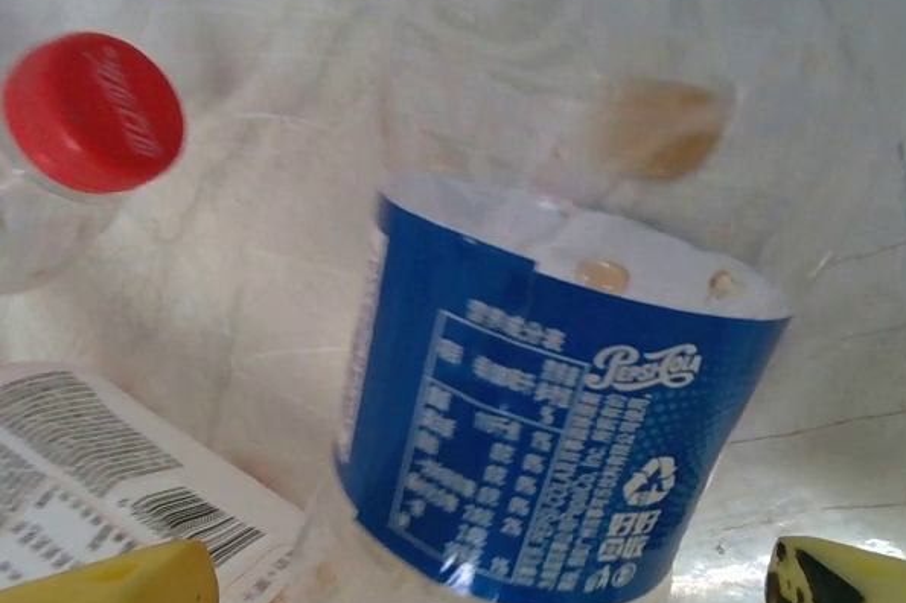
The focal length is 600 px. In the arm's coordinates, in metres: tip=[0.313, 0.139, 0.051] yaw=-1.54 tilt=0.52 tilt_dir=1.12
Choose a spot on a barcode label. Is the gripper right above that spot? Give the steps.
Barcode label: pixel (122, 474)
Where the gripper would land: (577, 467)
Offset right in the picture ~ -0.100 m
Offset up in the picture ~ -0.006 m
Picture right, in the arm's axes = (cos(yaw), sin(yaw)) = (cos(-1.54), sin(-1.54)) = (0.031, -1.000)
Picture up, in the arm's axes = (-sin(yaw), cos(yaw)) = (1.000, 0.031)
Move = offset right * picture right + offset up * picture up = -0.100 * (0.031, -1.000) + (-0.006) * (1.000, 0.031) = (-0.009, 0.100) m
Target = tip + move = (0.313, 0.139) + (-0.009, 0.100) = (0.304, 0.239) m
Length of the move = sqrt((-0.009)**2 + 0.100**2) = 0.100 m
Lined up (within 0.02 m)? 0.100 >= 0.02, so no
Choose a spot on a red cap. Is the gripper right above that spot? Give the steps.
Red cap: pixel (95, 111)
Where the gripper would land: (577, 467)
Offset right in the picture ~ -0.084 m
Offset up in the picture ~ 0.075 m
Picture right, in the arm's axes = (cos(yaw), sin(yaw)) = (cos(-1.54), sin(-1.54)) = (0.031, -1.000)
Picture up, in the arm's axes = (-sin(yaw), cos(yaw)) = (1.000, 0.031)
Move = offset right * picture right + offset up * picture up = -0.084 * (0.031, -1.000) + 0.075 * (1.000, 0.031) = (0.072, 0.086) m
Target = tip + move = (0.313, 0.139) + (0.072, 0.086) = (0.385, 0.225) m
Length of the move = sqrt(0.072**2 + 0.086**2) = 0.112 m
Lined up (within 0.02 m)? 0.112 >= 0.02, so no
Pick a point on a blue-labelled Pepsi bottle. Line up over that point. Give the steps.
Blue-labelled Pepsi bottle: pixel (548, 465)
Where the gripper would land: (577, 467)
Offset right in the picture ~ 0.016 m (measured parallel to the ground, though from here the point appears left of the landing spot)
Offset up in the picture ~ 0.028 m
Picture right, in the arm's axes = (cos(yaw), sin(yaw)) = (cos(-1.54), sin(-1.54)) = (0.031, -1.000)
Picture up, in the arm's axes = (-sin(yaw), cos(yaw)) = (1.000, 0.031)
Move = offset right * picture right + offset up * picture up = 0.016 * (0.031, -1.000) + 0.028 * (1.000, 0.031) = (0.028, -0.015) m
Target = tip + move = (0.313, 0.139) + (0.028, -0.015) = (0.341, 0.124) m
Length of the move = sqrt(0.028**2 + (-0.015)**2) = 0.032 m
Lined up already (within 0.02 m)? 0.032 >= 0.02, so no
